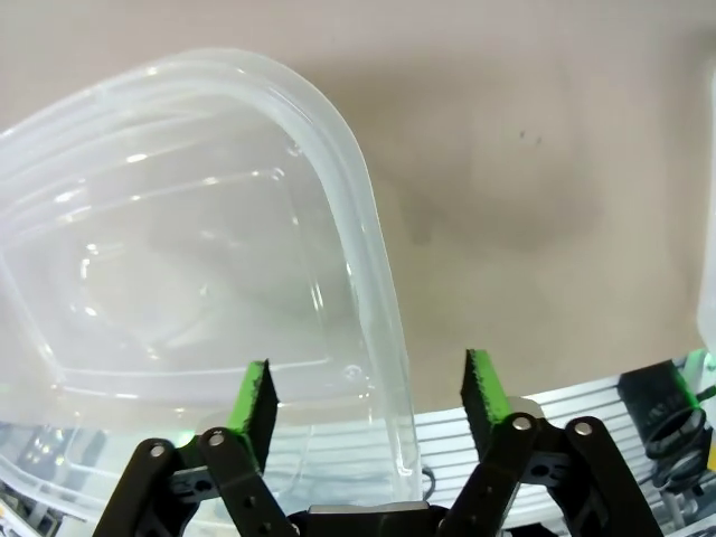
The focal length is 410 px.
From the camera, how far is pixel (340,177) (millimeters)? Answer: ~173 mm
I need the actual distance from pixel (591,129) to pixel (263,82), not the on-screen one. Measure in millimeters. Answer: ~144 mm
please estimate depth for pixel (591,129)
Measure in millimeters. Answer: ~152 mm
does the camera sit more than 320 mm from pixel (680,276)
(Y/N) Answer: N
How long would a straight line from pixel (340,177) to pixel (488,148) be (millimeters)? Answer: ~65 mm
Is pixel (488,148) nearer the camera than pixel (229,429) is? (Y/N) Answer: N
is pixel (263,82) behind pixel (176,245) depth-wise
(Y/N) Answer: N
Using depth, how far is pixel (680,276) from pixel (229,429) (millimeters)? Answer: ~237 mm
